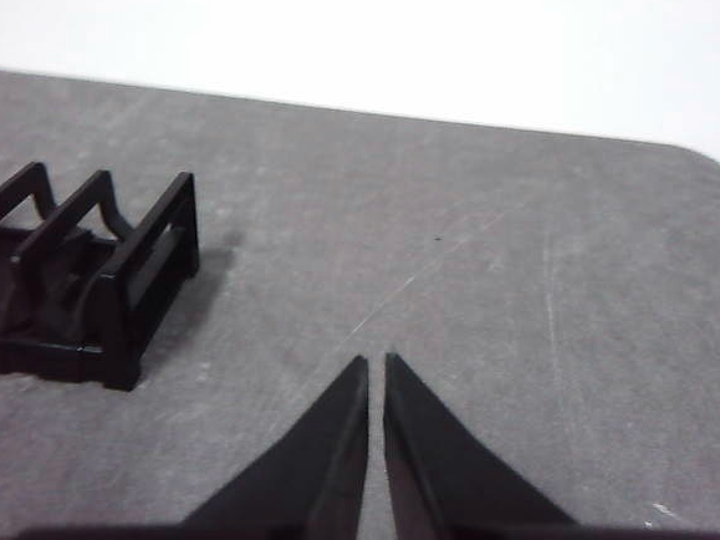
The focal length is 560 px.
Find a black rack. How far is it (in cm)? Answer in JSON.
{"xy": [67, 304], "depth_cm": 31.8}
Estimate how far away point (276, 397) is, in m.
0.320
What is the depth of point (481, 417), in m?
0.324
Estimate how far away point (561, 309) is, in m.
0.422
